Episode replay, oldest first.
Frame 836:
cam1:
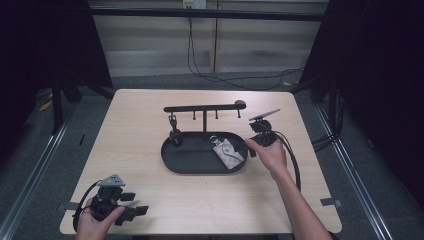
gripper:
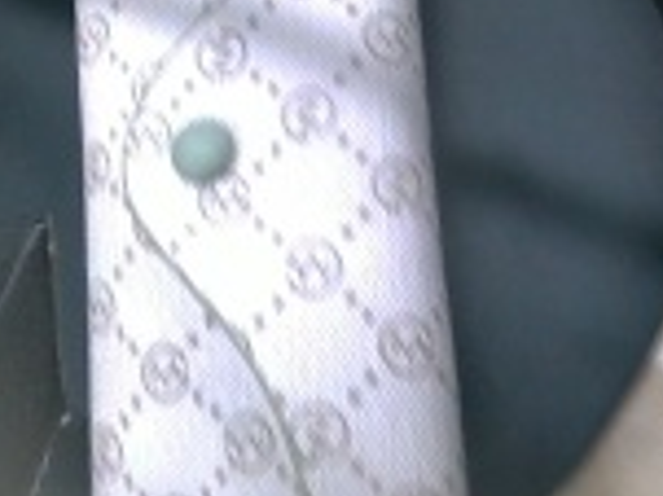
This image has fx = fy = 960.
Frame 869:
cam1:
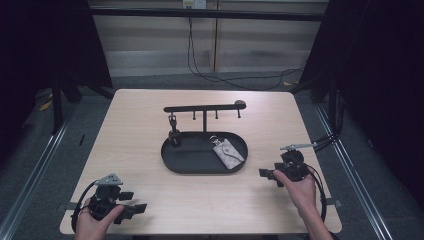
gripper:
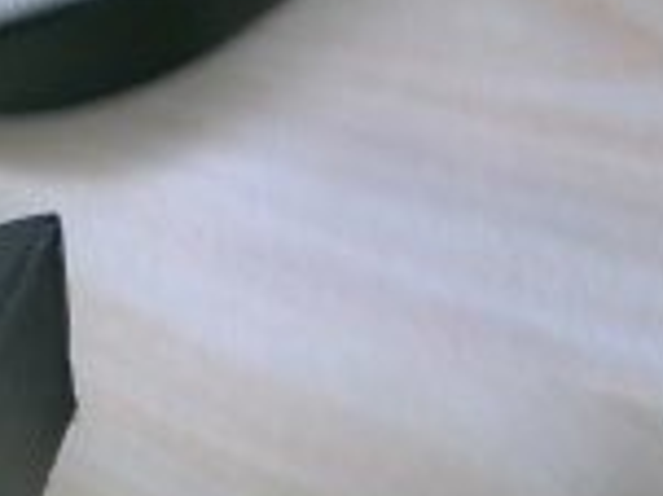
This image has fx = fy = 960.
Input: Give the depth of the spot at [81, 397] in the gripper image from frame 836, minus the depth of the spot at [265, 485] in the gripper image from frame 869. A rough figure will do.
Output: 27 mm.
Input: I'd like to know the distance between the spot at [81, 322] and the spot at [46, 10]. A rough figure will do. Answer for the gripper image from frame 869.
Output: 54 mm.
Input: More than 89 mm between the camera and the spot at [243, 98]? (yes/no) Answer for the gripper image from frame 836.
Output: Yes.
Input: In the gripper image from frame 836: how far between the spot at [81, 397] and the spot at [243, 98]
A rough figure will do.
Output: 67 mm.
